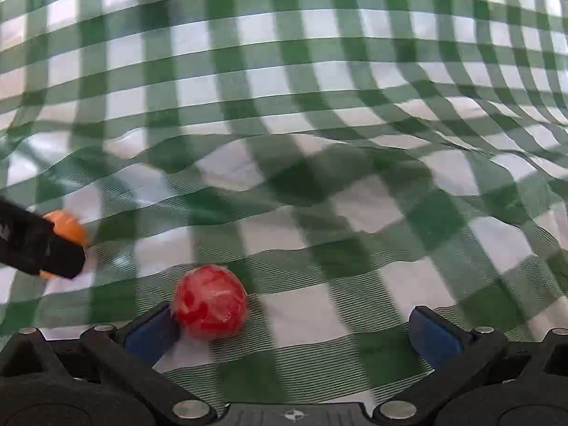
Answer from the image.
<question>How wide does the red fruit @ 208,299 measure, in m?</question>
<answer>roughly 0.027 m</answer>
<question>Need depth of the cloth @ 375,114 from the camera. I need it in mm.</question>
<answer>Roughly 280 mm from the viewpoint.</answer>
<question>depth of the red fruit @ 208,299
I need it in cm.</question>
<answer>Depth: 11.8 cm.</answer>
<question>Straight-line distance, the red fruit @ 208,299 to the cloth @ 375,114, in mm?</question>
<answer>~222 mm</answer>
